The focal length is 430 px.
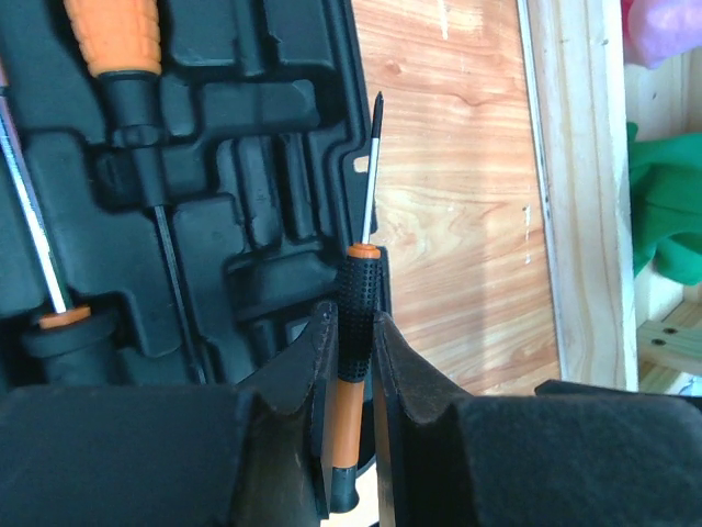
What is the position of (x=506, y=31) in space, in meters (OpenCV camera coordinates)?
(0.092, -0.146, 0.262)

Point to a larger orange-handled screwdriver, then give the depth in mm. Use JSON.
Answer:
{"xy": [114, 44], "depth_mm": 126}

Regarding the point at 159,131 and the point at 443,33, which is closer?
the point at 159,131

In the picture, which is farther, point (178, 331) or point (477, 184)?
point (477, 184)

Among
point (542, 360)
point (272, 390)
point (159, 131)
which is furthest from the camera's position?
point (542, 360)

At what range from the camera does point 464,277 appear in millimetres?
272

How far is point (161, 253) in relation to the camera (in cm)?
14.7

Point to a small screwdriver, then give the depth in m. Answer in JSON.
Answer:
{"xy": [357, 295], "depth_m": 0.137}

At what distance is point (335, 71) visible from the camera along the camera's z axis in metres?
0.175

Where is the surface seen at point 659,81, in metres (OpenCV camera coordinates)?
(0.262, -0.161, 0.367)

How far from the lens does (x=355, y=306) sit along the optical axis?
138 millimetres

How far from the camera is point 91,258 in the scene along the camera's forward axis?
13.6cm

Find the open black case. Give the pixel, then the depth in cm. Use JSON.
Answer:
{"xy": [252, 219], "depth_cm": 16.4}

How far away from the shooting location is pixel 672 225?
0.256 metres

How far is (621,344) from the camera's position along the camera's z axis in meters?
0.299

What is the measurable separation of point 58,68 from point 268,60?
0.068m

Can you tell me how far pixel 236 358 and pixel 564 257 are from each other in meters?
0.245

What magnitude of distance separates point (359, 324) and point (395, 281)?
4.12 inches

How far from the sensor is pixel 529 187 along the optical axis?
11.67 inches

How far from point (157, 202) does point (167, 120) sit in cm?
2.9
